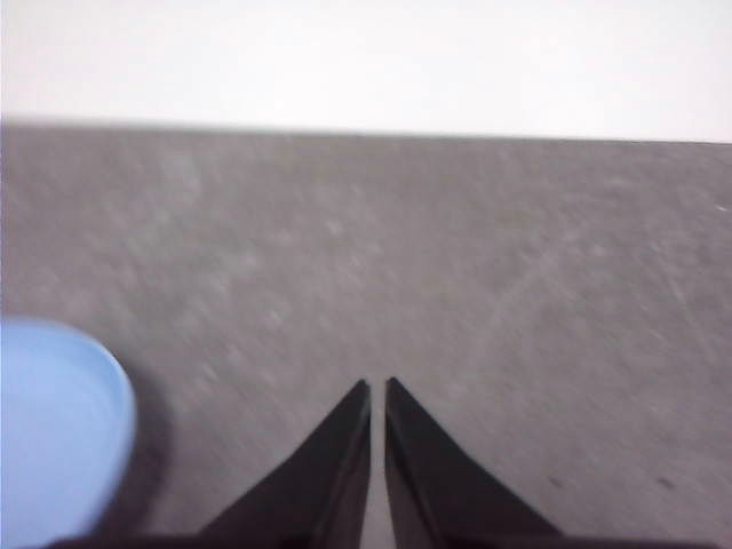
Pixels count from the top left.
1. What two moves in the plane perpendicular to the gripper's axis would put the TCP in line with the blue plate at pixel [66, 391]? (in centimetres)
16.8 left; 9.0 down
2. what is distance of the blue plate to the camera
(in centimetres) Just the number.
28.2
